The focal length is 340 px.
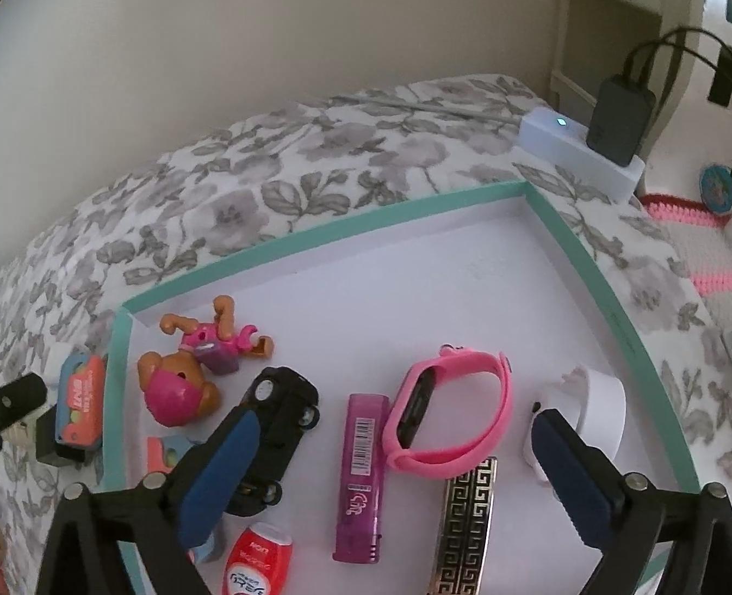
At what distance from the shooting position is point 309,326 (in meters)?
0.191

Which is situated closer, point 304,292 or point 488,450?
point 488,450

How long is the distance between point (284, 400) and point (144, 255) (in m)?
0.231

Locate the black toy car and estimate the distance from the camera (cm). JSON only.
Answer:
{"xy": [283, 413], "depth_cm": 13.8}

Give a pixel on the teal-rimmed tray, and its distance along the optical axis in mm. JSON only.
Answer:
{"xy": [332, 225], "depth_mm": 194}

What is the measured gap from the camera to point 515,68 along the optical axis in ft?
1.258

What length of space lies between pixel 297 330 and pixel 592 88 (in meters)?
0.476

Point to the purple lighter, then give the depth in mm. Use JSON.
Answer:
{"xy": [363, 476], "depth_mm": 132}

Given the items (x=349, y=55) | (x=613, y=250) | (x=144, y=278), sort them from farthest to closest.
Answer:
1. (x=349, y=55)
2. (x=144, y=278)
3. (x=613, y=250)

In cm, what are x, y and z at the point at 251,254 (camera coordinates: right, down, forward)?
(-7.1, -2.7, 19.7)

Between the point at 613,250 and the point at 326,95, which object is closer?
the point at 613,250

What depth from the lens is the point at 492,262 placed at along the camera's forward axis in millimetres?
195

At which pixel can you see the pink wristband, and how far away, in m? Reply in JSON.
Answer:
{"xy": [454, 408], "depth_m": 0.153}

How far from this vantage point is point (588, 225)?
204 mm

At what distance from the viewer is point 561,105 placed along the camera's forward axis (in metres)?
0.391

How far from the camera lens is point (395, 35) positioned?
345 mm

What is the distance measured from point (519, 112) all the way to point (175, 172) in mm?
404

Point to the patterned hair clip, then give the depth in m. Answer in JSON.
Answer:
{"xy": [462, 533], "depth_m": 0.107}

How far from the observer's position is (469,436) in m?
0.144

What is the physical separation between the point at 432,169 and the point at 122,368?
0.276 metres

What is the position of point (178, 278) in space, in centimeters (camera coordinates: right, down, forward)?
(-12.3, -1.3, 19.3)

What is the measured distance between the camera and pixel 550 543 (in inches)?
4.18
